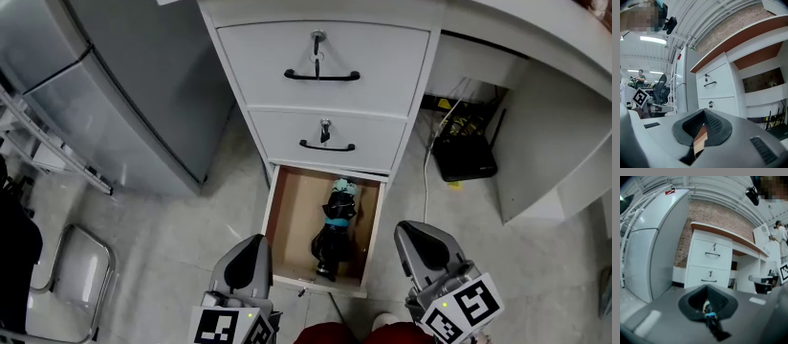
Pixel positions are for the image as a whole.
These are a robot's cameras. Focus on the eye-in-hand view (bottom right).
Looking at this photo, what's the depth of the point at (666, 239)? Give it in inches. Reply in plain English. Looking through the camera, the point at (666, 239) is about 17in away.
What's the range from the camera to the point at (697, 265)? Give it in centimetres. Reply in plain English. The z-distance from the camera to the point at (697, 265) is 33cm.
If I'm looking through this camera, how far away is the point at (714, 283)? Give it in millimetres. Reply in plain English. Seen from the camera, the point at (714, 283) lies at a depth of 333mm.
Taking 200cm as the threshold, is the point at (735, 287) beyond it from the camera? no
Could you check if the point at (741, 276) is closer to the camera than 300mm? no
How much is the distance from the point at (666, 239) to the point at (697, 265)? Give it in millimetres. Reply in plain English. The real-world distance between the point at (666, 239) and the point at (697, 265) is approximately 458mm.
